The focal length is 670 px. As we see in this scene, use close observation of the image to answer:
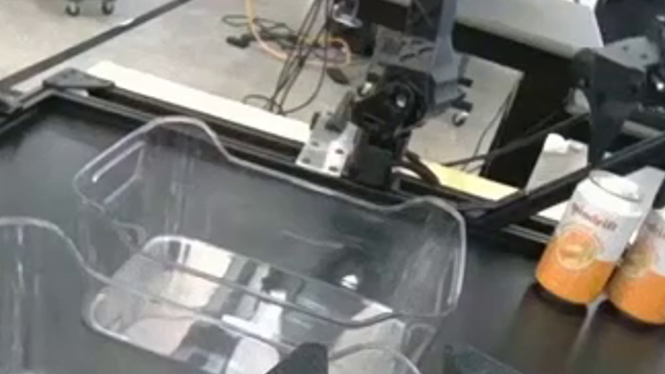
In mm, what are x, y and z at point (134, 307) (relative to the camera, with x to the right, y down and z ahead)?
(-146, 89, 484)

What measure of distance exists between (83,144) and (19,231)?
363 millimetres

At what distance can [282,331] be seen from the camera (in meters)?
0.50

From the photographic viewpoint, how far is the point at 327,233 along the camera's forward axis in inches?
26.47

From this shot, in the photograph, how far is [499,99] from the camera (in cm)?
124.4

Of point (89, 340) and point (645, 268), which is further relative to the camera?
point (645, 268)

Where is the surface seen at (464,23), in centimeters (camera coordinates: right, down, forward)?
(22.6, -27.5, 117.1)

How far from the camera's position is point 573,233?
654mm

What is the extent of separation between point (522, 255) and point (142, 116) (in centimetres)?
45.6

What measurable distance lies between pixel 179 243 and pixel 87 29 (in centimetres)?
363.1

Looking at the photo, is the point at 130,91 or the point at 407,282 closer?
the point at 407,282

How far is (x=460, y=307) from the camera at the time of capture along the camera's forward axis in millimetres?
603

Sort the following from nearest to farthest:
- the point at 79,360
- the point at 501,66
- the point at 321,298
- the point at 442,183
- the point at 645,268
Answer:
the point at 79,360
the point at 321,298
the point at 645,268
the point at 442,183
the point at 501,66

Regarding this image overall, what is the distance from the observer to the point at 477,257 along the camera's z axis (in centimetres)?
69.5

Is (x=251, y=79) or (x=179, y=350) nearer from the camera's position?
(x=179, y=350)

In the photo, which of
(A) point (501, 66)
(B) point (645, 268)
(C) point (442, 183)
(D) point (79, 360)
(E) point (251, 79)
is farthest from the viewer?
(E) point (251, 79)

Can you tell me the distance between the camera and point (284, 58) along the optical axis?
419.5cm

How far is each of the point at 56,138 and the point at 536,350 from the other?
1.715 feet

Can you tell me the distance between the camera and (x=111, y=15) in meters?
4.16

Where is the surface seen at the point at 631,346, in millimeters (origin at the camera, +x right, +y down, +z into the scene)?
(281, 150, 611)

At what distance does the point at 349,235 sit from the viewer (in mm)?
678

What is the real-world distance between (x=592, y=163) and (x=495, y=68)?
60.0cm

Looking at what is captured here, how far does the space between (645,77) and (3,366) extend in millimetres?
515
